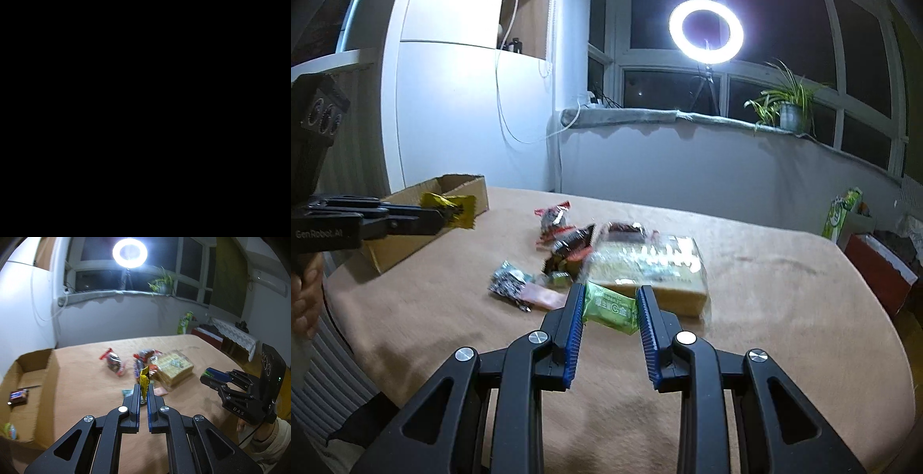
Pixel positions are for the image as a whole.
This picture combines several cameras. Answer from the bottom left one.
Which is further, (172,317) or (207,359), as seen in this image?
(172,317)

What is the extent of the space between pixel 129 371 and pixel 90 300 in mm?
633

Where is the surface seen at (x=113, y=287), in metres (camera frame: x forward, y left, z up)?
(1.263, 0.416, 0.971)

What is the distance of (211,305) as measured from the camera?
104.2 cm

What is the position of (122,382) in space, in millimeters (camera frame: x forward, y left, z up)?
(262, 51, -58)

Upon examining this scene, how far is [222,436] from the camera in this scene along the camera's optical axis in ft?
0.144

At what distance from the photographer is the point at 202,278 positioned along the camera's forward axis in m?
1.603

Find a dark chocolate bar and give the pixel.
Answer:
[18,396]

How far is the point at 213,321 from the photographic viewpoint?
1161 mm

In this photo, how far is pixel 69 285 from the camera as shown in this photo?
3.049ft

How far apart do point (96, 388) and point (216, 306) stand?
4.941 feet

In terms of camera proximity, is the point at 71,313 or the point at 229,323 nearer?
the point at 71,313

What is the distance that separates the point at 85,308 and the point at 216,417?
873mm

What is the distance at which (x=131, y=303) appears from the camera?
0.766 meters

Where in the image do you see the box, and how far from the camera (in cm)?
(52, 368), 20.7 cm

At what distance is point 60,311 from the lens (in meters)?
0.560

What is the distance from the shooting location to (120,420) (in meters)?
0.070

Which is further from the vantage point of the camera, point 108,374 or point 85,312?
point 85,312

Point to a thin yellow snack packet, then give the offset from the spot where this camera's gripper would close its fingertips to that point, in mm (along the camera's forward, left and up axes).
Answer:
[144, 381], offset (-14, -2, 11)

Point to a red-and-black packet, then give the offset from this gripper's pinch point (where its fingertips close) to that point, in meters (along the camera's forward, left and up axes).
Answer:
(113, 361), offset (0.156, 0.078, 0.026)

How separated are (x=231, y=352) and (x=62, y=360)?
176.1cm
